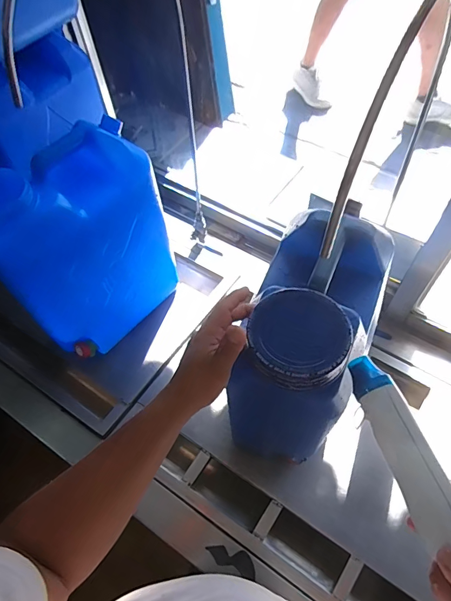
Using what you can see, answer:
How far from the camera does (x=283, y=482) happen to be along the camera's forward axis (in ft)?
2.548

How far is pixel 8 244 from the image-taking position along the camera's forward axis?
0.663 metres

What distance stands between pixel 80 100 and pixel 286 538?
1147 mm

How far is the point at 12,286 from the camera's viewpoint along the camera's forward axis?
72.4cm

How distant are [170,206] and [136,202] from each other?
0.495 meters

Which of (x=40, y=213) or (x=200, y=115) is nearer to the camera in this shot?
(x=40, y=213)

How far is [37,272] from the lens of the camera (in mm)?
698

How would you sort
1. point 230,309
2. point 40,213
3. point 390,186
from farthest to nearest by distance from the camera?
point 390,186 → point 40,213 → point 230,309

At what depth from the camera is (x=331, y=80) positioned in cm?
227.2

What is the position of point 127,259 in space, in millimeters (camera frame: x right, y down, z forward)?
(-200, -78, 811)

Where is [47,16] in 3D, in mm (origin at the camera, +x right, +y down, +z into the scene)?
(-368, -578, 897)

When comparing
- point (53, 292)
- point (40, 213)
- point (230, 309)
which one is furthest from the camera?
point (53, 292)

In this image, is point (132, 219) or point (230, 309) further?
point (132, 219)

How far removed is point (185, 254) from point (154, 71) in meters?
0.912

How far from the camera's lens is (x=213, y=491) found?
0.801 m

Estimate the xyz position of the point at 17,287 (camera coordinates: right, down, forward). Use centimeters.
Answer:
(-38.1, -1.8, 72.4)

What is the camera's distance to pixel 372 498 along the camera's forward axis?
0.718 metres

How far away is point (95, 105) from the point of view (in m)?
1.106

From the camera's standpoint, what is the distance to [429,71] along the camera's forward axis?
2.129 m

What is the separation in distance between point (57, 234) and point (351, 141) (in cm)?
215.6

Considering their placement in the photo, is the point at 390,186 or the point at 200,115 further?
the point at 390,186

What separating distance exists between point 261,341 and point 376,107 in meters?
0.243

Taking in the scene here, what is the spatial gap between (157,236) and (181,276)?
321mm
